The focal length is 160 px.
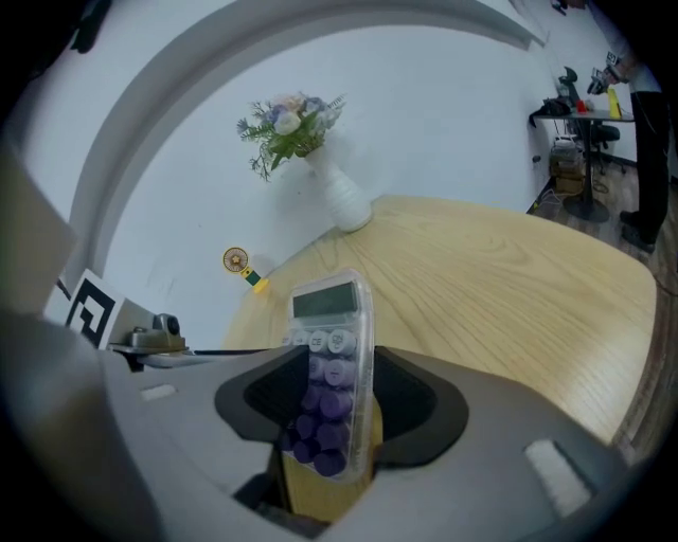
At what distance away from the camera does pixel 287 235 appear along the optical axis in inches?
18.78

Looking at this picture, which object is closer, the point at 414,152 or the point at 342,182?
the point at 342,182

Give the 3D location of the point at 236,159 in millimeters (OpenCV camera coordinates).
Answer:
(-296, -307, 350)

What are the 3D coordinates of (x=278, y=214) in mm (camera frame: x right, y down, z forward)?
(-190, -160, 445)

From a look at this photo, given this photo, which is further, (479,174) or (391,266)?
(479,174)

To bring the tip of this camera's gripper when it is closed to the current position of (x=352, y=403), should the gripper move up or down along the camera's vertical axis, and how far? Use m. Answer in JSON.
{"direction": "down", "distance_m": 0.027}

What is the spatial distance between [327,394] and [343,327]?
0.142ft

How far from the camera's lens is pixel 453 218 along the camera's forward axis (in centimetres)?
20.4

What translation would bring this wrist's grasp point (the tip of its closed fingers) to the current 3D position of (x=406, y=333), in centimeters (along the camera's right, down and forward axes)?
(6.3, 0.5, 2.2)

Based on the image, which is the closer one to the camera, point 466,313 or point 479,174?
point 466,313

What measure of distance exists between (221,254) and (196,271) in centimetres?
12.8

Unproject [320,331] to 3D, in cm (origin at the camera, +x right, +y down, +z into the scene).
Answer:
(-1.5, 4.4, 10.5)

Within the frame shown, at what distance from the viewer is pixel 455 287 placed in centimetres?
13.3

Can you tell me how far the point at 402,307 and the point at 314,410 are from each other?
11.7cm

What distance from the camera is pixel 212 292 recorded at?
0.49 metres

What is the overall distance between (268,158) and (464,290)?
14.38 inches

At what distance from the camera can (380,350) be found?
0.284ft

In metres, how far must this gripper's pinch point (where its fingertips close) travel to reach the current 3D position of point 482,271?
0.15

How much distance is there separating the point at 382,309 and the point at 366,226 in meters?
0.24

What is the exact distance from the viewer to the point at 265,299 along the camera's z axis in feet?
1.19

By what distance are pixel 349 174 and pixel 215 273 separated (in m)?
0.55

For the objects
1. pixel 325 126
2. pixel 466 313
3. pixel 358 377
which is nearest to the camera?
pixel 358 377

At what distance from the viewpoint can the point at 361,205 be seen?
13.25 inches

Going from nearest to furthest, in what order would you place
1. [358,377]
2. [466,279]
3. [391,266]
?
1. [358,377]
2. [466,279]
3. [391,266]

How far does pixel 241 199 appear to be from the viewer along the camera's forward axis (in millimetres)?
400

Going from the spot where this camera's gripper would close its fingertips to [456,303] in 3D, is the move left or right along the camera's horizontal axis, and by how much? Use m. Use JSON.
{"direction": "right", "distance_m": 0.107}

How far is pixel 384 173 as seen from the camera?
0.46m
